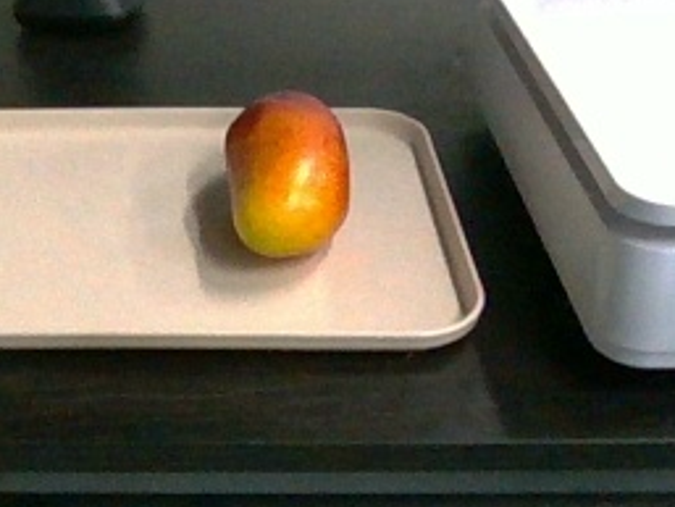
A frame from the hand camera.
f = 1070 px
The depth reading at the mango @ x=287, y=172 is 487 mm.
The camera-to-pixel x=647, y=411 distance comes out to 429 mm.
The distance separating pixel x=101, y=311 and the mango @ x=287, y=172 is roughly 106 mm.
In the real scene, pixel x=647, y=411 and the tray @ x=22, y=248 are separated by 293 mm, point to point.
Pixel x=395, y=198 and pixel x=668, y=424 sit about 191 mm from each other.
